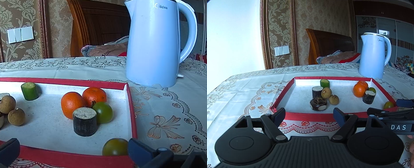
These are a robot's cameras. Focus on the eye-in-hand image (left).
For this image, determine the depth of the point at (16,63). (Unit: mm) 590 mm.
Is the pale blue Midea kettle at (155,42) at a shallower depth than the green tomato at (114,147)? No.
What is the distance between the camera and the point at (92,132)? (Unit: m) 0.222 m.
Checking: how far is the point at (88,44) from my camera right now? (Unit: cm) 126.6 cm.
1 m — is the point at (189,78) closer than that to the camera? Yes.
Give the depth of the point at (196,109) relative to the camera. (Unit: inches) 12.0 in.
